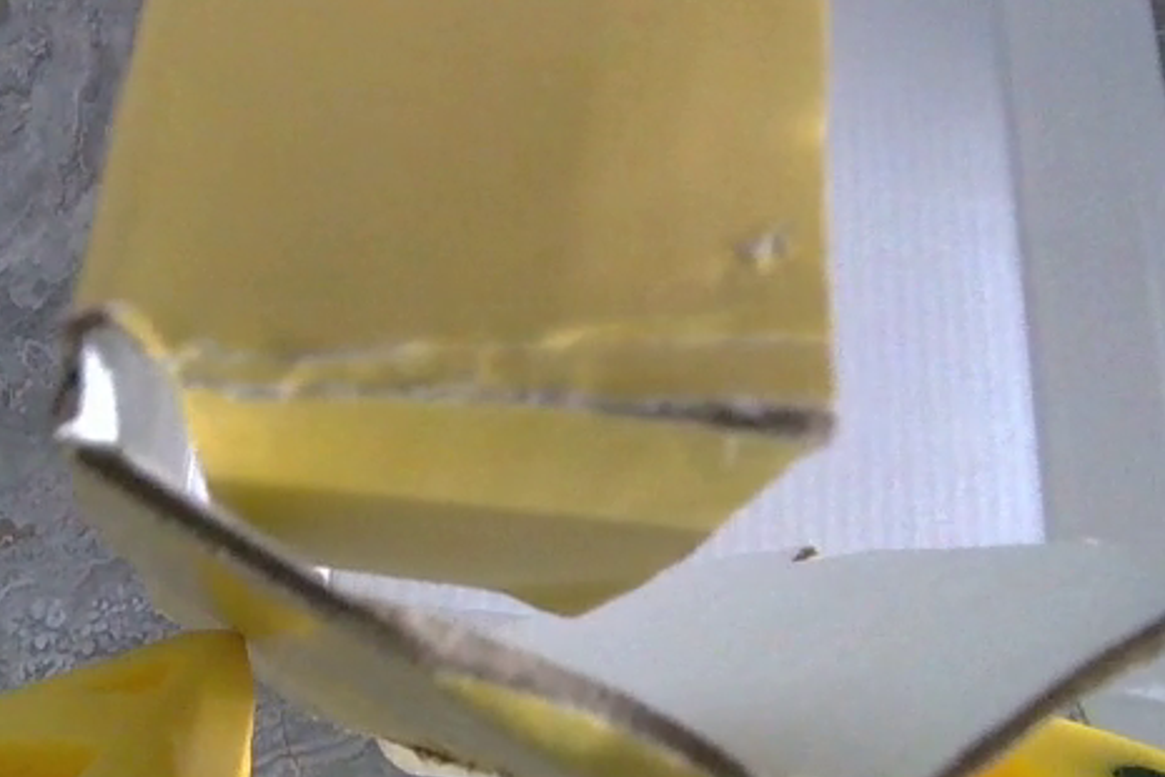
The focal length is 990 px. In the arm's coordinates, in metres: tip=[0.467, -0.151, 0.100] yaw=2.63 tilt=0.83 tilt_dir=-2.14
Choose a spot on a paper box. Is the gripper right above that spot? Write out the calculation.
Paper box: at (1066, 302)
Where the gripper would land: (459, 679)
Error right in the image ≈ 0.129 m
Error up in the image ≈ 0.074 m
Image right, in the arm's axes = (cos(yaw), sin(yaw)) = (cos(2.63), sin(2.63)) = (-0.872, 0.490)
Image up, in the arm's axes = (-sin(yaw), cos(yaw)) = (-0.490, -0.872)
Move = error right × image right + error up × image up = 0.129 × (-0.872, 0.490) + 0.074 × (-0.490, -0.872) = (-0.149, -0.001) m
Goal = tip + move = (0.467, -0.151) + (-0.149, -0.001) = (0.318, -0.152) m
Distance to move = √((-0.149)² + (-0.001)²) = 0.149 m
Lined up (within 0.02 m)? 0.149 ≥ 0.02, so no
